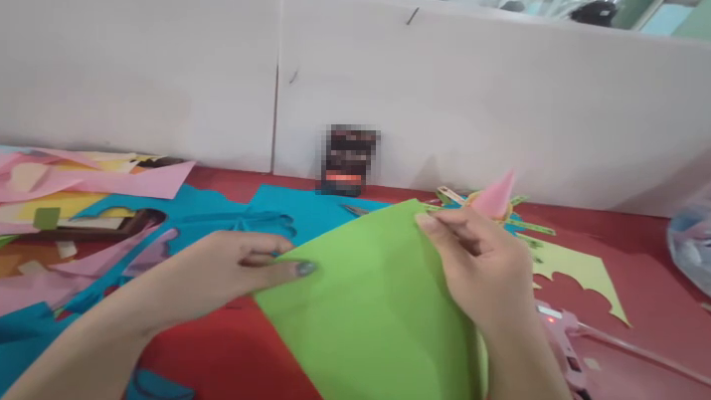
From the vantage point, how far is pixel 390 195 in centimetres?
66.3

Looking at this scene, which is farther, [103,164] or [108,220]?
[103,164]

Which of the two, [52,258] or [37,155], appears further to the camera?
[37,155]

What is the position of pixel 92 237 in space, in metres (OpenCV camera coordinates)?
(-0.351, 0.066, 0.417)

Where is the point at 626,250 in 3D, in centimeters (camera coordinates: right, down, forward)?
(48.4, 11.4, 61.8)

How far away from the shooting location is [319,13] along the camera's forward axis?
340 mm

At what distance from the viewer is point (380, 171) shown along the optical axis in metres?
0.588

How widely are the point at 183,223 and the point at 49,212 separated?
0.147 m

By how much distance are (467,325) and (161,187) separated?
464 millimetres

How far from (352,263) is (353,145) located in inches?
13.47

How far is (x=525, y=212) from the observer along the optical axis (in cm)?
65.7

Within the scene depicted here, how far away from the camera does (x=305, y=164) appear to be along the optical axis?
1.869 feet

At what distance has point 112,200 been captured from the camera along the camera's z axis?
1.434 feet

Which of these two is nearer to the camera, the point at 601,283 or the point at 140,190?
the point at 140,190

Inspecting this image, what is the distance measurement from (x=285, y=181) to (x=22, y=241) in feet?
1.235

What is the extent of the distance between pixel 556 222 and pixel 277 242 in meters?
0.598

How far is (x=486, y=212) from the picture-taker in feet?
1.680

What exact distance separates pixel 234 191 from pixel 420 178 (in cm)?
34.5

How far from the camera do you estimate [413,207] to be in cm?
24.1

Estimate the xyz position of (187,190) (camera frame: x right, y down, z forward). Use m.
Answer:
(-0.278, -0.020, 0.506)

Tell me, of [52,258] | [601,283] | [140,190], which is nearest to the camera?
[52,258]

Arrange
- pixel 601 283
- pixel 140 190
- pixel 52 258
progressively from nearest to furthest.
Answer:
pixel 52 258
pixel 140 190
pixel 601 283

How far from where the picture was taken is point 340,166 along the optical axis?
563 mm
